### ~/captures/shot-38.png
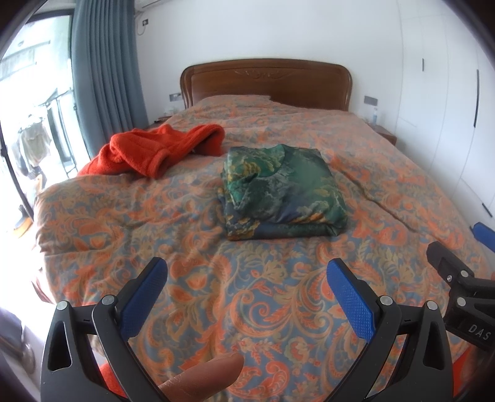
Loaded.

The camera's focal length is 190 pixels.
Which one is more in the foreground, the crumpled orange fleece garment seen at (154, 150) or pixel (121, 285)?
Pixel (121, 285)
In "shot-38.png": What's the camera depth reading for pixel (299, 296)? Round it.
0.28 meters
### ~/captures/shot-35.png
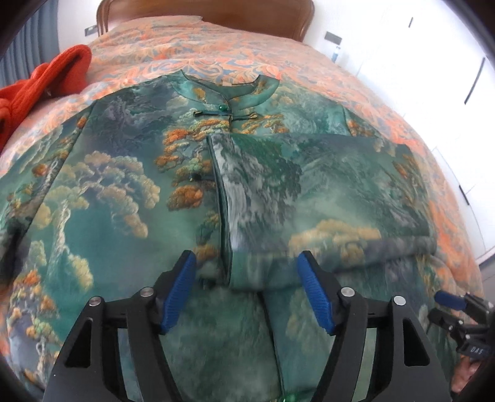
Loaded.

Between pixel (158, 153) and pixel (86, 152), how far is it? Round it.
0.10 meters
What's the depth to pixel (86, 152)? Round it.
0.17 meters
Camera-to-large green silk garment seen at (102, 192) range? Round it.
0.15 meters
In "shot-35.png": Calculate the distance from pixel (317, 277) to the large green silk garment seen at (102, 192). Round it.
0.19 meters
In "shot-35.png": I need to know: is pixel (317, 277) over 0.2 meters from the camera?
No
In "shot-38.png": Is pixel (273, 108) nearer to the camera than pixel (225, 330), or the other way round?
Pixel (225, 330)
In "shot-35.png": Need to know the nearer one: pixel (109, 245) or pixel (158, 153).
Pixel (109, 245)
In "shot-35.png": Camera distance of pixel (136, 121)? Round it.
0.20 meters
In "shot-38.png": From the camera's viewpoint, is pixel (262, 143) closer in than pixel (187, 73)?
Yes
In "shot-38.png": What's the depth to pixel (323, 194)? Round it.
0.37 meters
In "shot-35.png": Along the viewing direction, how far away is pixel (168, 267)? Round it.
0.13 meters
